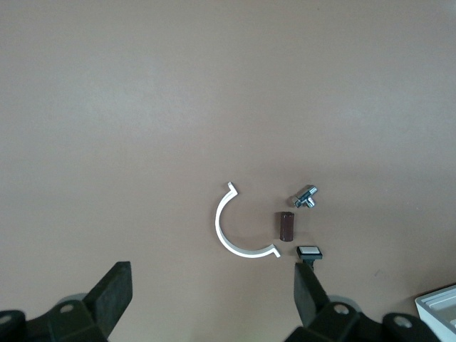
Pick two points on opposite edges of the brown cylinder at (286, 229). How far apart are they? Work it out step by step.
Real span ≈ 6.5 cm
Endpoints: (286, 241), (287, 212)
Span in the image = sqrt((287 - 286)^2 + (241 - 212)^2) = 29 px
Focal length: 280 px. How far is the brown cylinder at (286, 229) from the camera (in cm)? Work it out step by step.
Depth = focal length * real span / span in the image = 280 * 6.5 / 29 = 62.8 cm
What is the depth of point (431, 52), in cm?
57.4
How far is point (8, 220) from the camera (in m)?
0.614
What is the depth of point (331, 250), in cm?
63.7
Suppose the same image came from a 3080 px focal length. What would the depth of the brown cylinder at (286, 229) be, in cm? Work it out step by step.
Depth = focal length * real span / span in the image = 3080 * 6.5 / 29 = 690.3 cm
